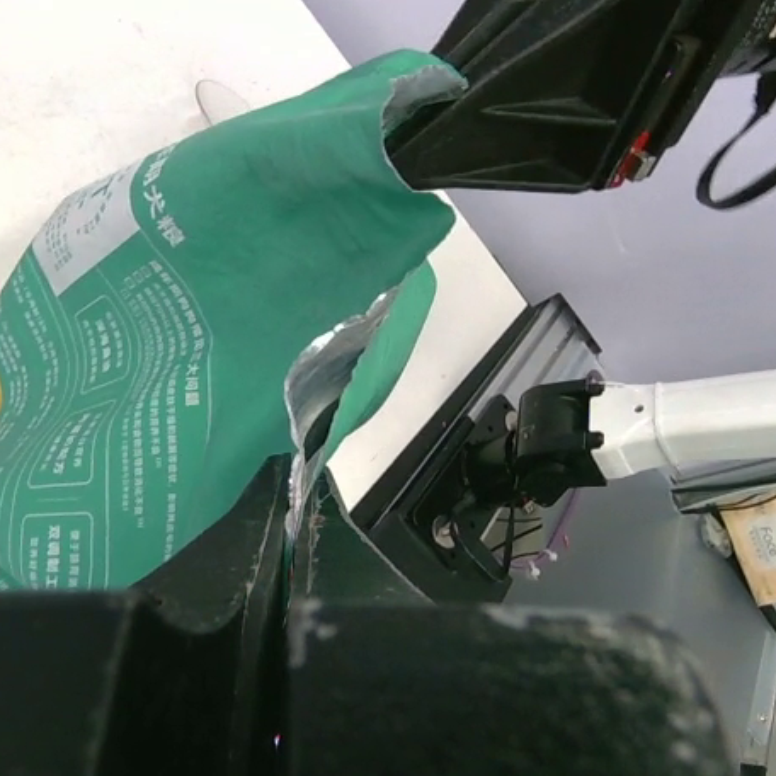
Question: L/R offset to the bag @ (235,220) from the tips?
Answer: 0.6 inches to the left

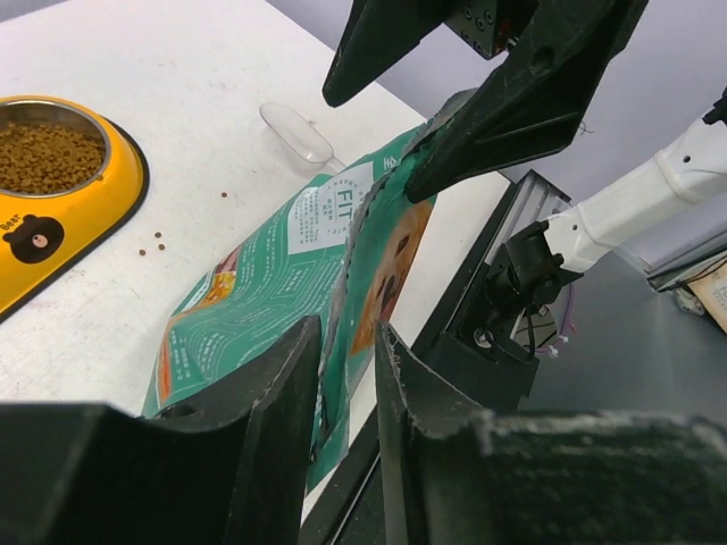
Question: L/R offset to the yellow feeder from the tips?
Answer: 12.4 inches to the left

